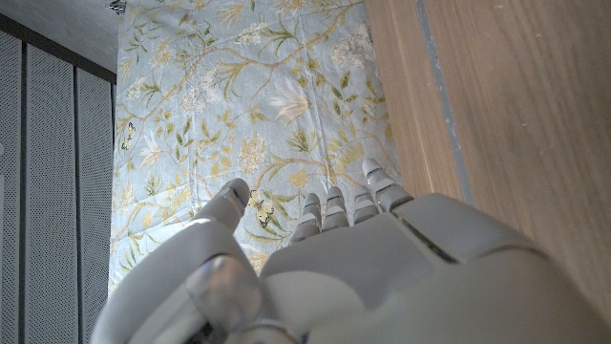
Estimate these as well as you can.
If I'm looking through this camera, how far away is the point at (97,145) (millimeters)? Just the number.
1275
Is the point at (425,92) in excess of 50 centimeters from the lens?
no
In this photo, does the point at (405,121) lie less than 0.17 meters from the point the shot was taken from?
no
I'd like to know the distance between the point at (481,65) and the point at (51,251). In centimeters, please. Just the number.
162.6
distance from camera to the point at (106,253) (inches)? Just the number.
47.1
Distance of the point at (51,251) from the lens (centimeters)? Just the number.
101.1
